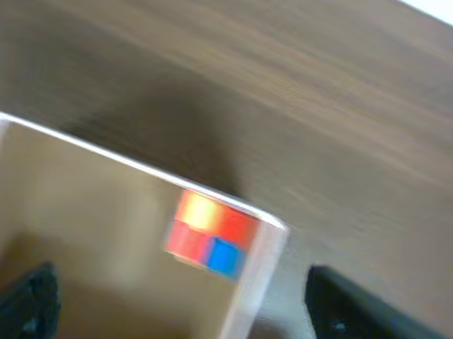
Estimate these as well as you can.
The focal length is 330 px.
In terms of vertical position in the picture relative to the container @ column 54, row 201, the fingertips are further down.
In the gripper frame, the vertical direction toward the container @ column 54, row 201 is down.
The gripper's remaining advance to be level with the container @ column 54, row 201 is 0.177m.
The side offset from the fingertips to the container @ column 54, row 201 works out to 0.120m to the left.
